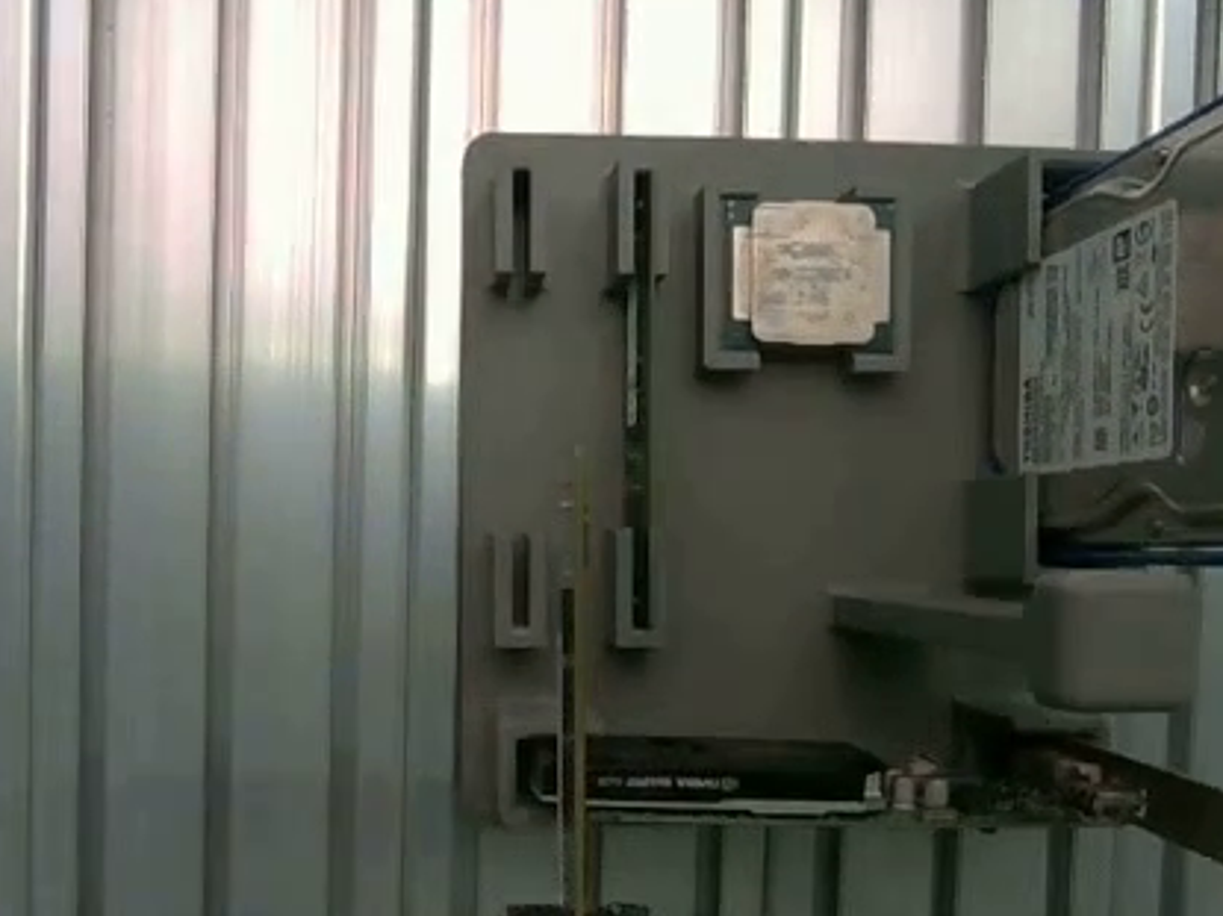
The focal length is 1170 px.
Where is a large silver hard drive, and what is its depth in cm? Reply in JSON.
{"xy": [1183, 340], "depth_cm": 27.1}
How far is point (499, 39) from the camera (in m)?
0.37
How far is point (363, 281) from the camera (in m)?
0.37
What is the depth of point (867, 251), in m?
0.35
